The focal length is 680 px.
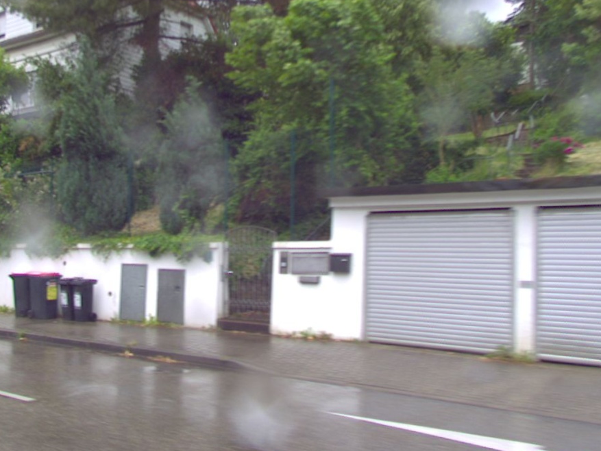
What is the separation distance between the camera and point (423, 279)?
36.9 feet

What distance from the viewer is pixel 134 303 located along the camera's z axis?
14.3 m

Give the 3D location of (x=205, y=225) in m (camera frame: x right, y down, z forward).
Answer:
(-2.02, -0.01, 14.42)

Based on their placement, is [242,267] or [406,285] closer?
[406,285]

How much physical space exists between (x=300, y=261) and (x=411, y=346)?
7.95 ft

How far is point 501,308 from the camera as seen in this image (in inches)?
415

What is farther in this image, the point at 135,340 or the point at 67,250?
the point at 67,250

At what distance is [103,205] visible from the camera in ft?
50.5

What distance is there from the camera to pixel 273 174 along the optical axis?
16.4m

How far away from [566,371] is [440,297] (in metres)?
2.01

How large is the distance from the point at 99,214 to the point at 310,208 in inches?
203

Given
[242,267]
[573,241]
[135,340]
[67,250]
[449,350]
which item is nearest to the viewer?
[573,241]

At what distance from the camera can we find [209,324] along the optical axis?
13203 millimetres

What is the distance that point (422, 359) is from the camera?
11.0 meters

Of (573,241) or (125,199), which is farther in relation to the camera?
(125,199)

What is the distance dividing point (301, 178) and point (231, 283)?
431 centimetres

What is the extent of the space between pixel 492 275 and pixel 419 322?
135 cm

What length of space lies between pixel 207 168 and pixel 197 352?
3.68 metres

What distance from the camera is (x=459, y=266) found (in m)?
10.9

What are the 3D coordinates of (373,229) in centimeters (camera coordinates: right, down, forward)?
(117, 7, 1171)

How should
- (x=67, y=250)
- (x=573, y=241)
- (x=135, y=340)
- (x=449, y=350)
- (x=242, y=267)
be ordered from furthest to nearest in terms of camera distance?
(x=67, y=250), (x=242, y=267), (x=135, y=340), (x=449, y=350), (x=573, y=241)

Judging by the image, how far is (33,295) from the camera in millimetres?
14825

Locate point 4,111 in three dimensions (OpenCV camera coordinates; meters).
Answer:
(-12.21, -4.61, 26.98)
